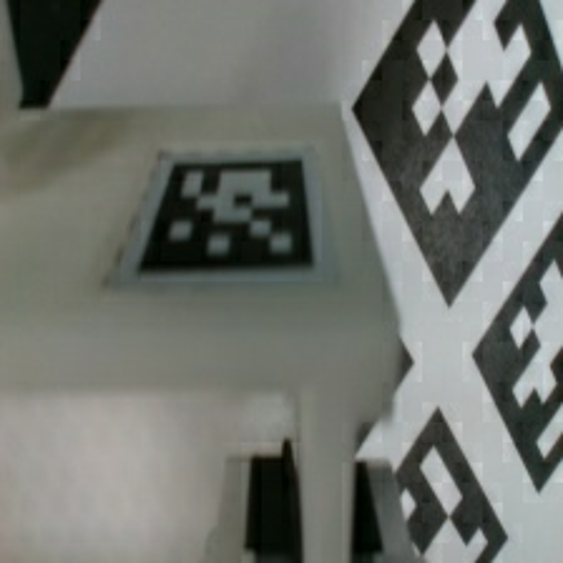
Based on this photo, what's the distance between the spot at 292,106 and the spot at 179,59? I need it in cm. Approximately 2.8cm.
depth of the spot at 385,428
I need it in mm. Roughly 126mm.
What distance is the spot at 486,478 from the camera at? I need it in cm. Around 13.7cm.
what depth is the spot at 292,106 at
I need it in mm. The camera is 101mm from the spot at 292,106.
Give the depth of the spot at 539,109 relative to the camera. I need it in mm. Maybe 113mm.
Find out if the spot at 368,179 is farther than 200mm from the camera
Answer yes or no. no
